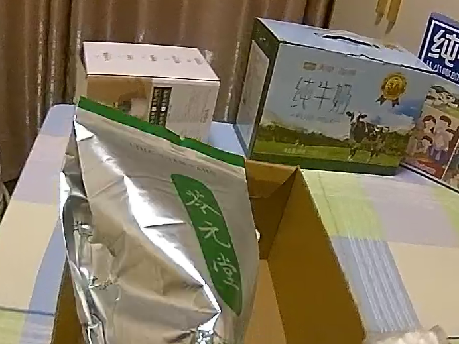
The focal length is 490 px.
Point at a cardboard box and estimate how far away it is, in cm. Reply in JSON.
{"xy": [167, 85], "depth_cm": 63.0}
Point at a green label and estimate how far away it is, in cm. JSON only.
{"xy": [204, 211], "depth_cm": 15.0}
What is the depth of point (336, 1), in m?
1.403
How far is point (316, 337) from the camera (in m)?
0.403
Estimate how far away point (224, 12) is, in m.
1.480
